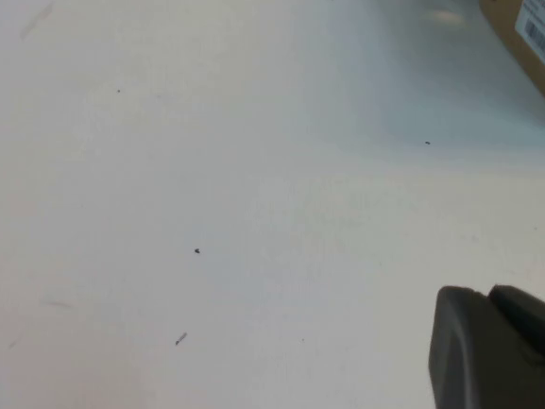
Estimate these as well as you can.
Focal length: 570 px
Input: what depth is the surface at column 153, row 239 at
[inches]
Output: 11 inches
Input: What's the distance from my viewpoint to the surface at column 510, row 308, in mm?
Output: 100 millimeters
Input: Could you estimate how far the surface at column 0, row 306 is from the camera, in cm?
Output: 25 centimeters
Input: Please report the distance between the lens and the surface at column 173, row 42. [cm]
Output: 44 centimeters
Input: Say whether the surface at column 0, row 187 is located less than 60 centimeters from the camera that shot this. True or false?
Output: true
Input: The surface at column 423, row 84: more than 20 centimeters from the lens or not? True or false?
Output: true
